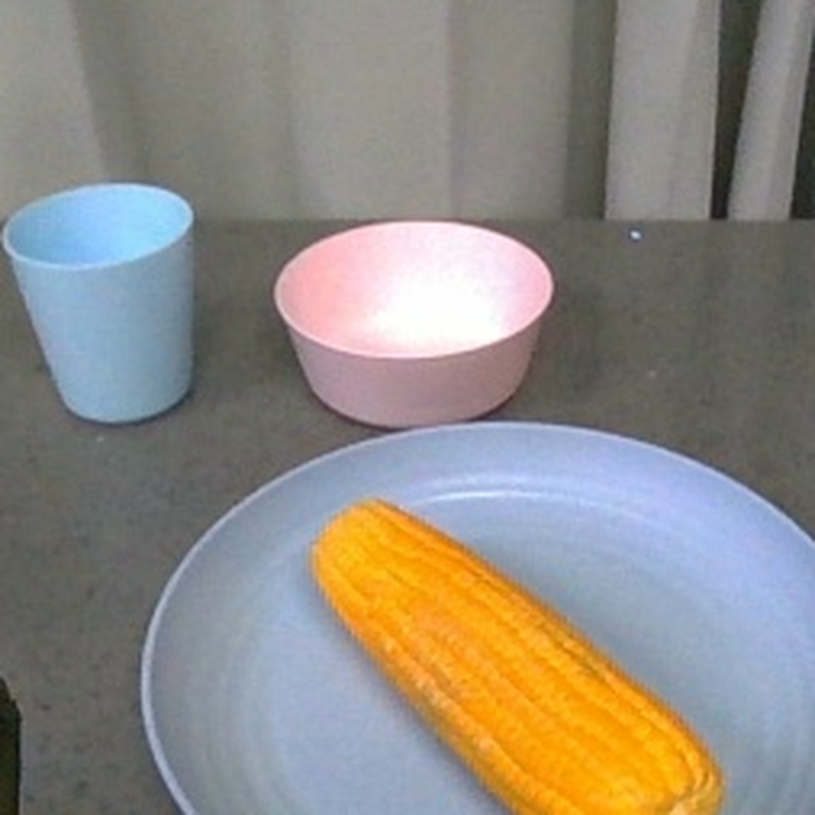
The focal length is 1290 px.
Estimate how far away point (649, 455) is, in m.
0.466
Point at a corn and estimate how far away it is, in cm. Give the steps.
Position in the image: (571, 742)
Endpoints: (453, 748), (571, 629)
Span in the image = sqrt((571 - 453)^2 + (748 - 629)^2) = 168 px
Physical span: about 4.7 cm
Depth = focal length * physical span / span in the image = 1290 * 4.7 / 168 = 36.1 cm
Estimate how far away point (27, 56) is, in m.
0.652
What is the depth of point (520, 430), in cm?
48.2
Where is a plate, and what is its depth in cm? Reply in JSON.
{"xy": [297, 765], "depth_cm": 38.2}
